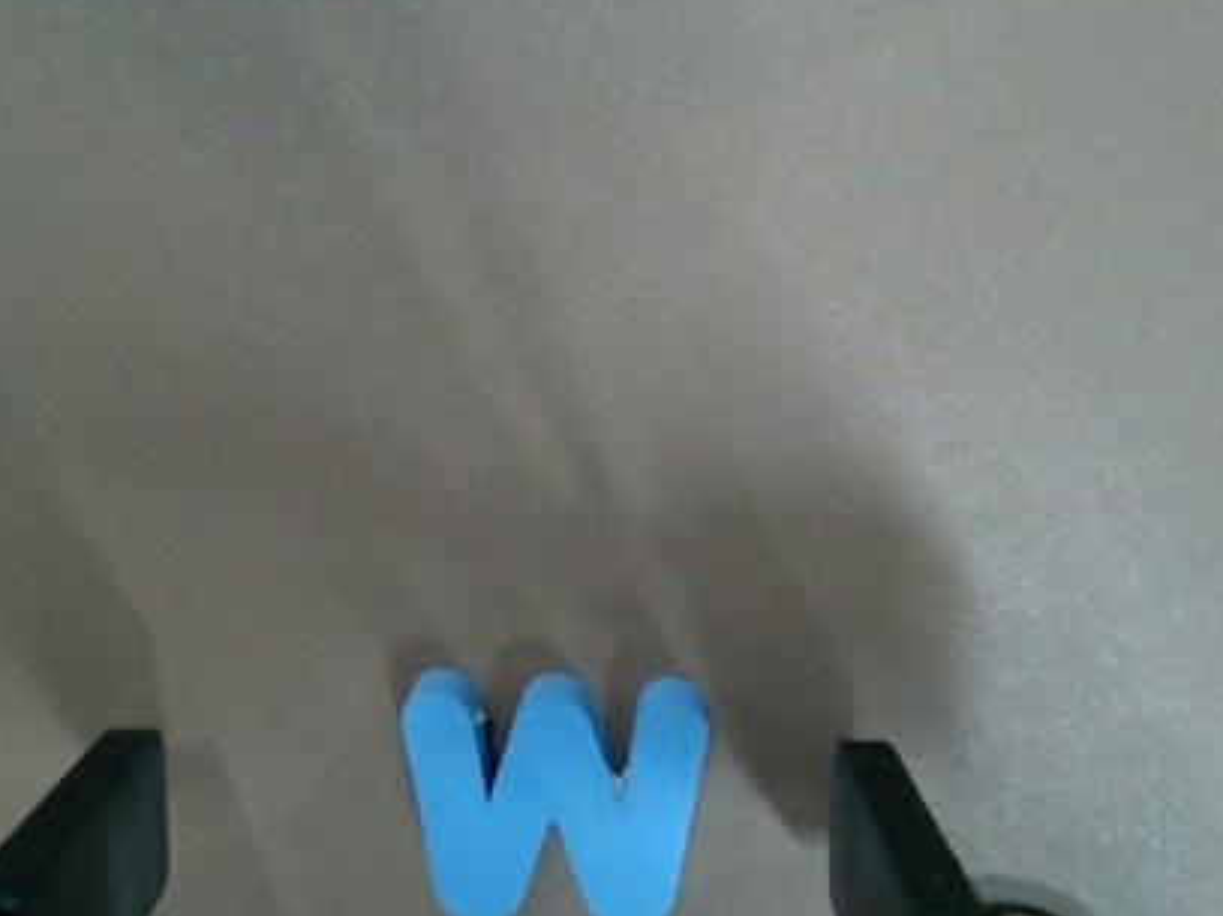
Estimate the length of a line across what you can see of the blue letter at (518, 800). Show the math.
Actual size ≈ 3.5 cm
Opposite edges: (418, 797), (695, 808)
Size in pixels = √((695 - 418)² + (808 - 797)²) = 277 px
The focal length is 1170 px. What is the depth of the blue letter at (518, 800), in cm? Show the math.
Distance = focal length × actual size / size in pixels = 1170 × 3.5 / 277 = 14.8 cm
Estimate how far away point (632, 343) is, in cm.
14.6
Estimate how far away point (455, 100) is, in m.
0.144
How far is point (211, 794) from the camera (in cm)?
15.8
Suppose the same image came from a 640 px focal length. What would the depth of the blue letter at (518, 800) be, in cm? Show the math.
Distance = focal length × actual size / size in pixels = 640 × 3.5 / 277 = 8.1 cm
